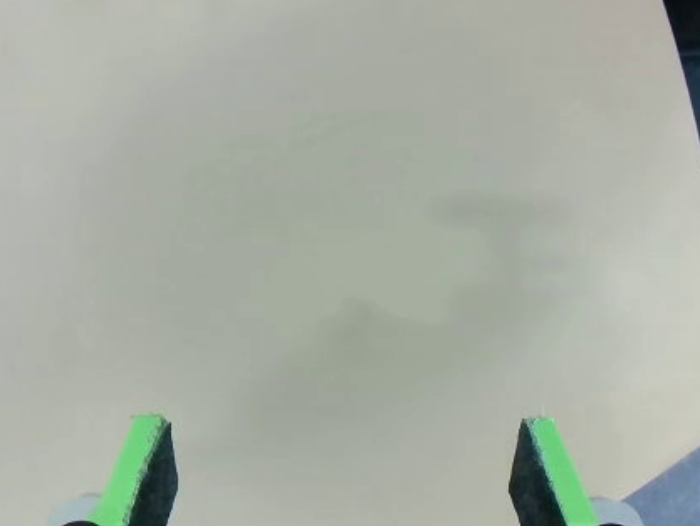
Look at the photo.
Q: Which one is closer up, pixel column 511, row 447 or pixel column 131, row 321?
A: pixel column 131, row 321
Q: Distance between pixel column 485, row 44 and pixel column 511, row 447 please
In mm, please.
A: 278
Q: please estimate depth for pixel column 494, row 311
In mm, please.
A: 393
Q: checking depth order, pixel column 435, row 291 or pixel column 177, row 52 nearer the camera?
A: pixel column 177, row 52
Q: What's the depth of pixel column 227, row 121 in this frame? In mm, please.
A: 332
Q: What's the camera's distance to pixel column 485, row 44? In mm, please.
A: 363
